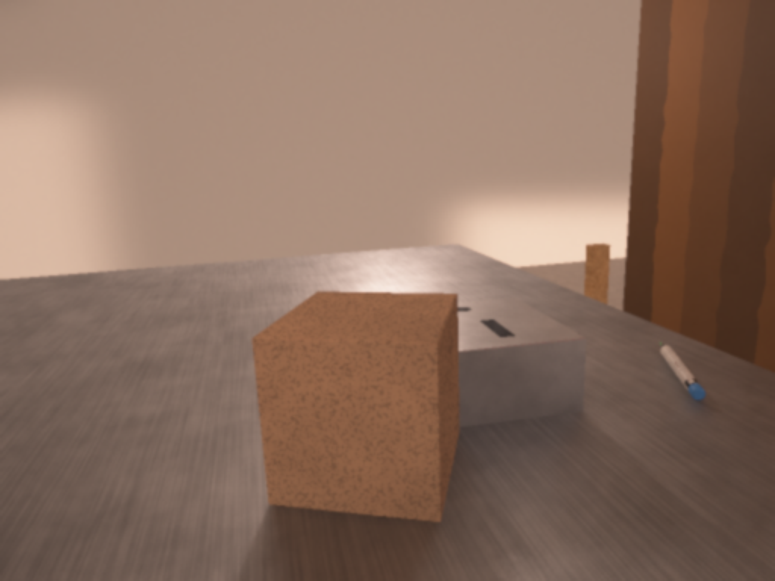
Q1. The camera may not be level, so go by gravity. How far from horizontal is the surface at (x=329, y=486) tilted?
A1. 90°

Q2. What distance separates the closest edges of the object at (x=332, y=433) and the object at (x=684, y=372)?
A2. 14.4 centimeters

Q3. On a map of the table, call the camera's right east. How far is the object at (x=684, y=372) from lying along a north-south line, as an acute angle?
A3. 13°

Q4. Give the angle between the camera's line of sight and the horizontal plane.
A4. 14°

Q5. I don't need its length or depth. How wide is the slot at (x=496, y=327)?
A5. 1.0 centimeters

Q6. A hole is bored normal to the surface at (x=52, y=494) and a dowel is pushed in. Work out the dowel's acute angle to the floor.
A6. 90°

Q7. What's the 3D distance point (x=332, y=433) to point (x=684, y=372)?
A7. 24.4 centimeters

